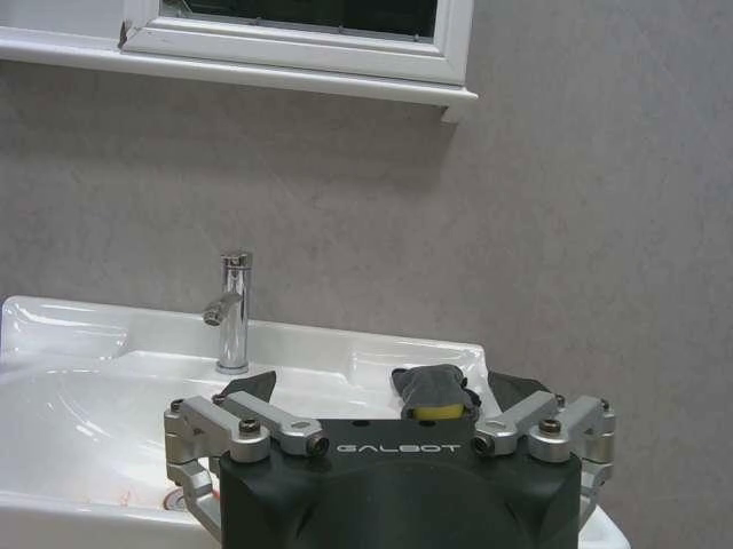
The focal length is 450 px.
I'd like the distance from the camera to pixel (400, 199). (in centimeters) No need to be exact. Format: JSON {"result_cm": 74}
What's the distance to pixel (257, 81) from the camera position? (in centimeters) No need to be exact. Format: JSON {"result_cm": 63}
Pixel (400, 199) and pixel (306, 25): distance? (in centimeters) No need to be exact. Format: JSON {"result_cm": 30}
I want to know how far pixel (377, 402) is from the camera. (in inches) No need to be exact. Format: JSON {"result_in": 26}
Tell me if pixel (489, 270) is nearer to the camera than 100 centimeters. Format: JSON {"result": true}
